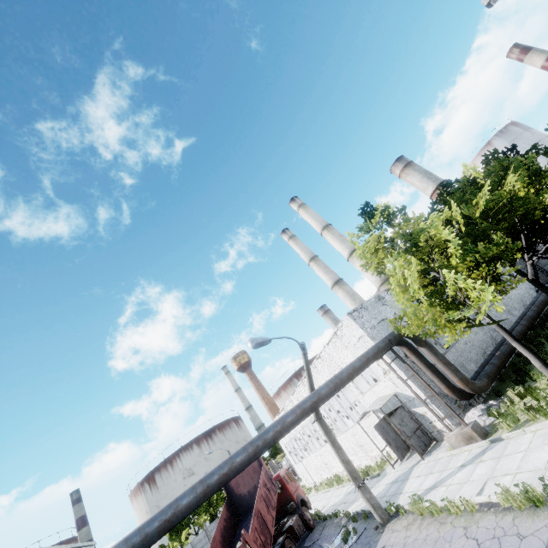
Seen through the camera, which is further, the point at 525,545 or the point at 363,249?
the point at 363,249

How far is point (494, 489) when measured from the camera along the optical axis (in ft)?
26.7

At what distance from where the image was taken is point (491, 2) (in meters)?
8.57

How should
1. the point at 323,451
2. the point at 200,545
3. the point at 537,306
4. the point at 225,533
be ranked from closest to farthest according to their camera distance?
the point at 225,533 < the point at 537,306 < the point at 323,451 < the point at 200,545

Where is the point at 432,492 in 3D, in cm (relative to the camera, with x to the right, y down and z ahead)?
(615, 846, 1060)

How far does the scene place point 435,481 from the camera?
11.2 metres

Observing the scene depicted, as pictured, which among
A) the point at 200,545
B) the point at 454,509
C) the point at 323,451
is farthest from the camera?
the point at 200,545

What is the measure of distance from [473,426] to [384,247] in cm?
827

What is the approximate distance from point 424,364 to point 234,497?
14.6 m

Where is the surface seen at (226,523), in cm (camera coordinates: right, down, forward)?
(-275, 1444, 1585)

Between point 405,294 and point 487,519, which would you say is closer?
point 487,519

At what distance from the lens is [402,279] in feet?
37.3

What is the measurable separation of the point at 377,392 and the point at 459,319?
9284 millimetres

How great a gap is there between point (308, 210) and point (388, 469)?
119ft

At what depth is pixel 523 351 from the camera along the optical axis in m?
9.88

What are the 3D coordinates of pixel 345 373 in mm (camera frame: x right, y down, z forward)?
(3127, 4363, 11984)

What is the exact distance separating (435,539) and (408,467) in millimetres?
7207

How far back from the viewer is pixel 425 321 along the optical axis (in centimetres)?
1146

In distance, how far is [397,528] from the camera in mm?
10273

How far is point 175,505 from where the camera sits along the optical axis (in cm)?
808

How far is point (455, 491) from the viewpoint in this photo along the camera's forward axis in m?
9.51

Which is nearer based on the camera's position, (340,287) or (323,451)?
(323,451)

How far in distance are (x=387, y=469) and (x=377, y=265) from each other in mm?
13323
